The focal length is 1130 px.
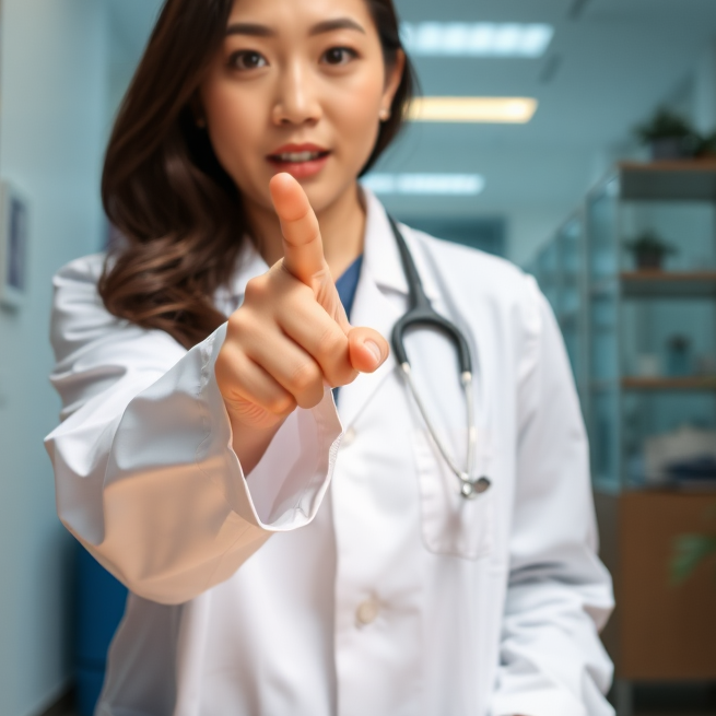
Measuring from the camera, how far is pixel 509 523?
1.24 metres

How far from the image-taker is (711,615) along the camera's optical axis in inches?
176

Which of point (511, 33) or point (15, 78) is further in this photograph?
point (511, 33)

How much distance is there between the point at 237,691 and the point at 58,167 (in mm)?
3624

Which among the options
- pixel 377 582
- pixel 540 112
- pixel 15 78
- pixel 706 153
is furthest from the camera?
pixel 540 112

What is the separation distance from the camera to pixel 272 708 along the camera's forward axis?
3.55 feet

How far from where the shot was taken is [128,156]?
1246mm

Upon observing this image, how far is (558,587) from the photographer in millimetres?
1243

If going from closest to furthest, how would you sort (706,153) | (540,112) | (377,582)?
(377,582), (706,153), (540,112)

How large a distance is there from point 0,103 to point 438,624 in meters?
2.91

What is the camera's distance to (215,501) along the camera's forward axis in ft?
2.42

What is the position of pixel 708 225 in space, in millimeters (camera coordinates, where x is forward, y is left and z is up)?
(4790, -1502, 566)

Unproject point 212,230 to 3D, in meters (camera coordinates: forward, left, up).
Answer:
(1.26, 0.16, 0.14)

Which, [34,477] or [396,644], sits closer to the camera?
[396,644]

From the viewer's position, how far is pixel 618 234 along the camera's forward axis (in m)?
4.65

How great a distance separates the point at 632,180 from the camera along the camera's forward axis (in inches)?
183

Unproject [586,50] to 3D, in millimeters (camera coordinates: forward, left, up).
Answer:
(6225, -1268, 1704)

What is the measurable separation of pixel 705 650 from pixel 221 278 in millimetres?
3785

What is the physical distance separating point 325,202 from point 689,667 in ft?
12.5

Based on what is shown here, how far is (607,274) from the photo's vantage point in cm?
478

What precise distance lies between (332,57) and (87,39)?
13.2 ft

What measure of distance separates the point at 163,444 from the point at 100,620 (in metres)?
3.67

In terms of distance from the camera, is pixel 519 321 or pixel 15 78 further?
pixel 15 78
